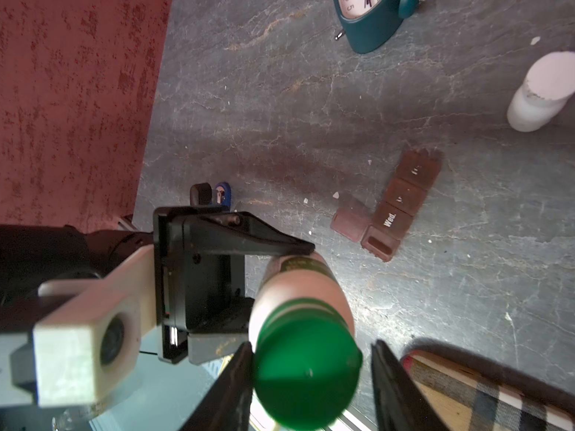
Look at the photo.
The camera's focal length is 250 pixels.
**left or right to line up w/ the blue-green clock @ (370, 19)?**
Right.

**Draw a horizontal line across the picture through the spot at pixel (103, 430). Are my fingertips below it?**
No.

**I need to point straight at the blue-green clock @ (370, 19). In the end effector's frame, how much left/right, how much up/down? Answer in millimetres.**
Right by 67 mm, up by 142 mm.

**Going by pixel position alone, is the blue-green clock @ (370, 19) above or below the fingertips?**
Above.

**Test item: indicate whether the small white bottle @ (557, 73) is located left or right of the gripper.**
Right.

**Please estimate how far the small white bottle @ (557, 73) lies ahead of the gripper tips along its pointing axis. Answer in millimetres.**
Approx. 131 mm.

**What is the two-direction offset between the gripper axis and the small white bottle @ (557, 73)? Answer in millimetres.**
Right by 172 mm, up by 92 mm.

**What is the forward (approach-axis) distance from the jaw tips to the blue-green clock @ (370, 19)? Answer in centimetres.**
Approx. 26.1 cm.

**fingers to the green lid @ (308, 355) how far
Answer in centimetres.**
Approx. 1.2 cm.

